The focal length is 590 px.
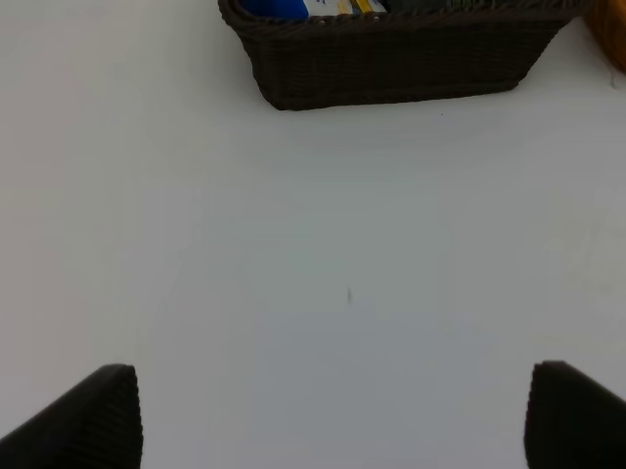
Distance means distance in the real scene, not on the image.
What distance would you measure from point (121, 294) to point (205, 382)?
89 mm

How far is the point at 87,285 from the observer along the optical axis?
1.344 ft

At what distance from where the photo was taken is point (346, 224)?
0.450 m

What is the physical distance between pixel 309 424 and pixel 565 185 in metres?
0.286

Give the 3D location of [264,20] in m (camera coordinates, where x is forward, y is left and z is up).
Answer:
(0.431, 0.039, 0.158)

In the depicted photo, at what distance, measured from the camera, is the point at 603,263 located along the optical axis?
1.444 feet

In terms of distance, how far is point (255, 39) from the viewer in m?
0.436

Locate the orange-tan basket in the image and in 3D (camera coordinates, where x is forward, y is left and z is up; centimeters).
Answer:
(611, 40), at (57.4, -28.2, 19.0)

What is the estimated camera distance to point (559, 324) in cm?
40.8

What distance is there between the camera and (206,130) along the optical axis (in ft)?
1.644

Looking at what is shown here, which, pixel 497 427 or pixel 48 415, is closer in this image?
pixel 48 415

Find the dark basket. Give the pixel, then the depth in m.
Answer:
[391, 63], 0.482 m

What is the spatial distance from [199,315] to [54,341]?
9.2 centimetres

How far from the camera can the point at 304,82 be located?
1.599ft

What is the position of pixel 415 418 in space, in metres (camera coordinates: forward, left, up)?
(0.365, -0.059, -0.111)

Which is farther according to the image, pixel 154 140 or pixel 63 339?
pixel 154 140

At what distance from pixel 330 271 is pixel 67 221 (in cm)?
19.7

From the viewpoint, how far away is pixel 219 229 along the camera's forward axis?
0.443m

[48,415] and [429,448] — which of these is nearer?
[48,415]
